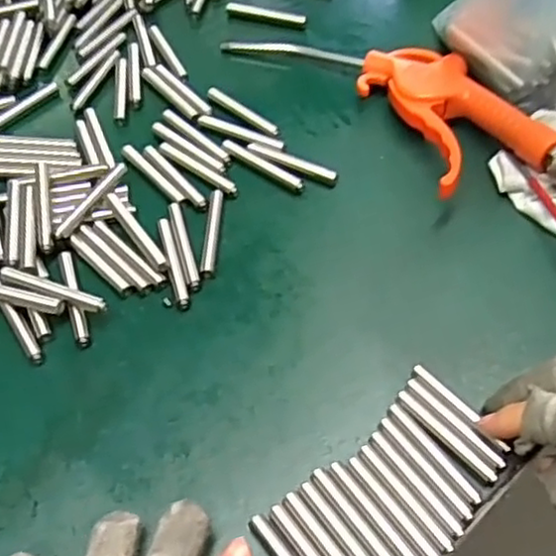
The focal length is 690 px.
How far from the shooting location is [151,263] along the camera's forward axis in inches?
14.64

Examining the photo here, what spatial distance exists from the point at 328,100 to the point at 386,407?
225 mm

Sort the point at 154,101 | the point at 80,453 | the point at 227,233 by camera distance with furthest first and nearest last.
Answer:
the point at 154,101
the point at 227,233
the point at 80,453

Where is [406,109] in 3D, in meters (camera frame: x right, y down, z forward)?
(0.078, -0.100, 0.419)

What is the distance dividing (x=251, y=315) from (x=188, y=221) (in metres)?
0.070

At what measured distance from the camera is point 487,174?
0.409 meters

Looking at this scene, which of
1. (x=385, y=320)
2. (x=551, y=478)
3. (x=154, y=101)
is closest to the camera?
(x=551, y=478)

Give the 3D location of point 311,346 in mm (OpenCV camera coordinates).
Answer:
(17, 35, 347)

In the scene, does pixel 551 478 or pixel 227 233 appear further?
pixel 227 233

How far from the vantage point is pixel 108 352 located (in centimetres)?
35.1

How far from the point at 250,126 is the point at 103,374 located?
18.3cm

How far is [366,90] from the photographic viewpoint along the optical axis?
44.4cm

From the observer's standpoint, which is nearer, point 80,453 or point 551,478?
point 551,478

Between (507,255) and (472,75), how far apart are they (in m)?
0.135

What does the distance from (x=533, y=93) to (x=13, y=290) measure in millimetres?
330

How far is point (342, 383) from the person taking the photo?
1.081ft

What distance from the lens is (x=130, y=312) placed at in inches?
14.30

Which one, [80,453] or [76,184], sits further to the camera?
[76,184]

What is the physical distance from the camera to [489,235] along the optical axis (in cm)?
38.6

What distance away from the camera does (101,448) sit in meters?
0.318

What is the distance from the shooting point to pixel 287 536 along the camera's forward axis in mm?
282

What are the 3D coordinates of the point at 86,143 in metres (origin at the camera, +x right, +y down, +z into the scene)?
(-0.114, -0.080, 0.435)

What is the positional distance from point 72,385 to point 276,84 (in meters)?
0.239
